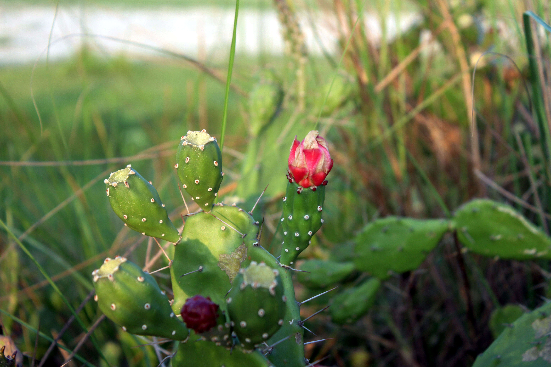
Distance between the pink flower bud at (309,160) and the flat green cactus pad at (211,253) please
[metres]

0.088 meters

Which one is less deep in the scene, the pink flower bud at (309,160) or the flat green cactus pad at (211,253)?

the pink flower bud

gripper aperture needed for the dark red flower bud at (200,313)? [metres]

0.018 meters

is the pink flower bud at (309,160) over 0.0094 meters wide

yes

